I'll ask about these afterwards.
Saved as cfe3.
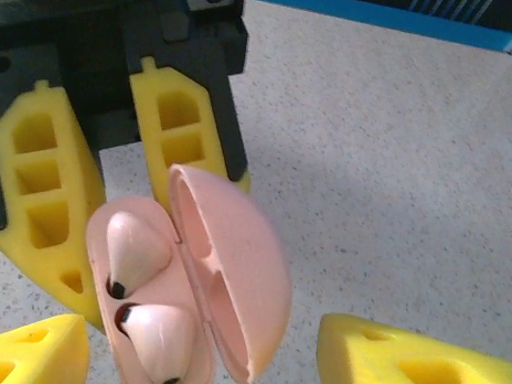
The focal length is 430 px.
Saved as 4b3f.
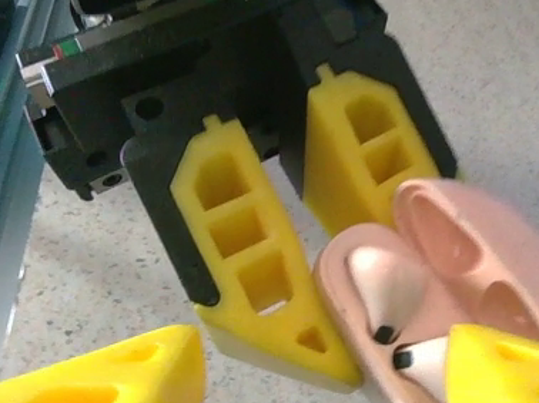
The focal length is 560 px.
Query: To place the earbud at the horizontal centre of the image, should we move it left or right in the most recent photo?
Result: Left.
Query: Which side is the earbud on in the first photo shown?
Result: Left.
